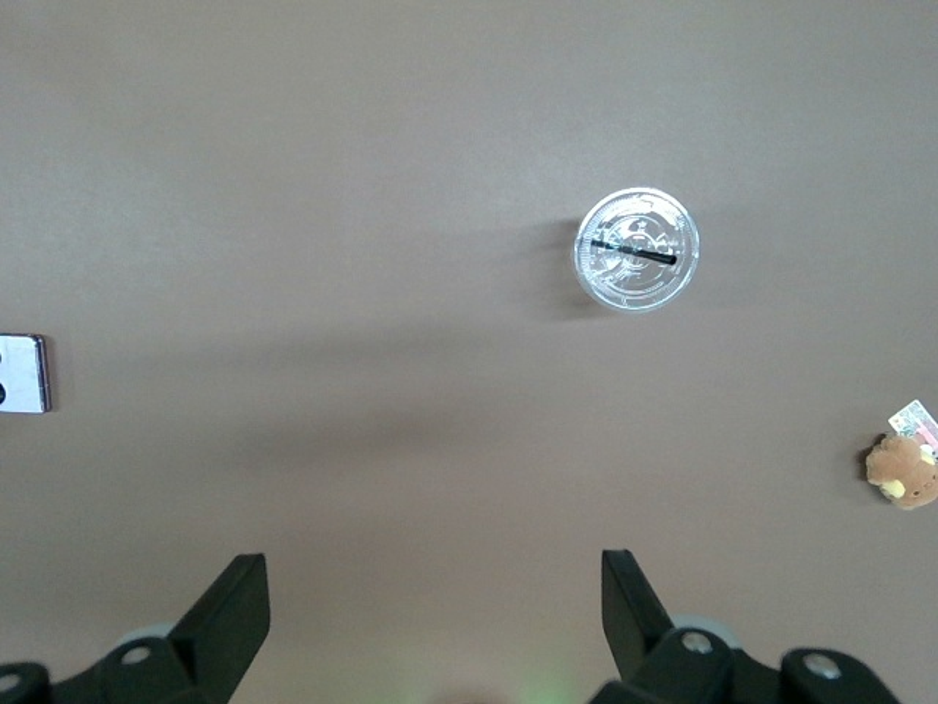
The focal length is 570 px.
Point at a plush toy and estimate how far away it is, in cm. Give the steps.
Pixel: (900, 462)
Endpoints: (902, 436), (902, 508)
Span in pixels = 508 - 436 = 72 px
Physical span: about 7.6 cm
Distance from the camera = focal length * physical span / span in pixels = 570 * 7.6 / 72 = 60.2 cm
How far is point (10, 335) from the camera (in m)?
0.609
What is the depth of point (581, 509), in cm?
63.8
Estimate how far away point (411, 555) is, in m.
0.656
